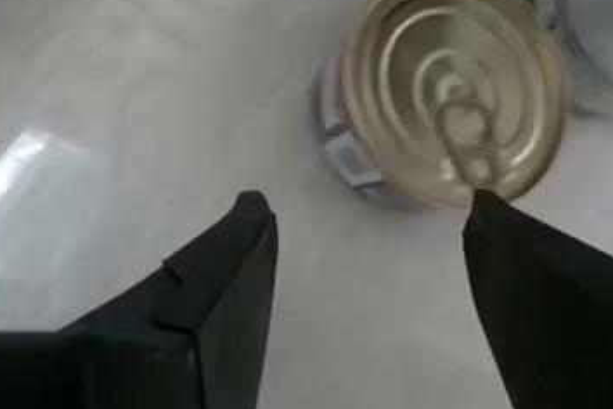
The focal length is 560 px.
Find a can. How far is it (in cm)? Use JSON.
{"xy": [440, 87], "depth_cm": 18.7}
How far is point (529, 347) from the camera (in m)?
0.079
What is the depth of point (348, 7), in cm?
23.0
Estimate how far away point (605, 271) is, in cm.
7.1
